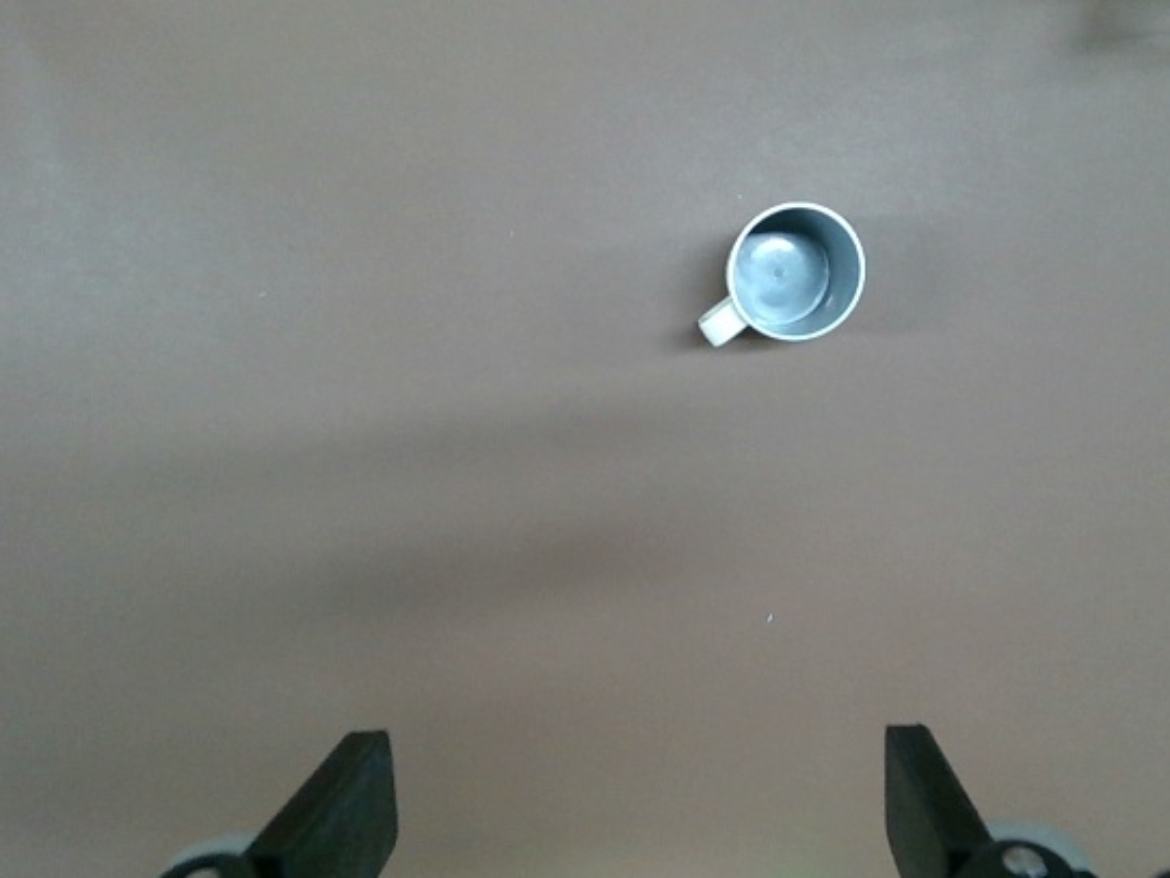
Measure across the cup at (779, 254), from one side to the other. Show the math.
Actual size ≈ 8.9 cm
Edge pixels: (777, 206), (784, 340)
Size in the image = √((784 − 777)² + (340 − 206)²) = 134 px
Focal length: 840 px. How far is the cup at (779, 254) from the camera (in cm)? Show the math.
Distance = focal length × actual size / size in the image = 840 × 8.9 / 134 = 55.8 cm
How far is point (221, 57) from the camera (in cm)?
56.3
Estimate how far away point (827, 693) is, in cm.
65.8
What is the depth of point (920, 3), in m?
0.562
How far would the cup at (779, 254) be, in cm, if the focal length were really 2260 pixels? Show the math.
Distance = focal length × actual size / size in the image = 2260 × 8.9 / 134 = 150.1 cm
